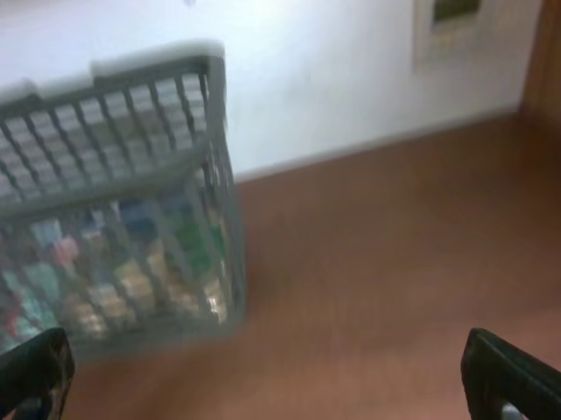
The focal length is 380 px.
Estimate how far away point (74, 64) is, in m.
0.580
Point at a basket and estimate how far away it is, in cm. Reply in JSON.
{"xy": [71, 223], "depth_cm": 33.3}
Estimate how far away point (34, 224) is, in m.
0.323
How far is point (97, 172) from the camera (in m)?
0.576
